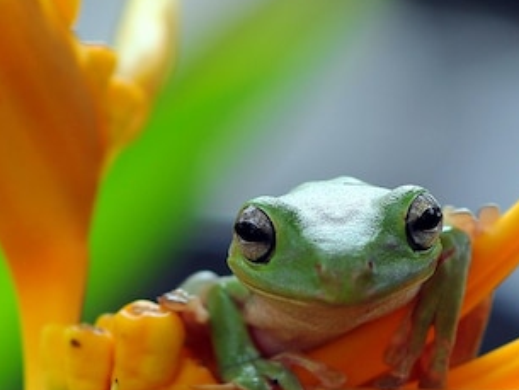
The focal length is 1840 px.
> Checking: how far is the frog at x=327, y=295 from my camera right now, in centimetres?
21.2 cm
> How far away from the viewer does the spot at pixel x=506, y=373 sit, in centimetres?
21.6 cm
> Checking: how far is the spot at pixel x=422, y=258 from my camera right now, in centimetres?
21.6 cm
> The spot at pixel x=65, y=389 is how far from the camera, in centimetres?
20.9 cm
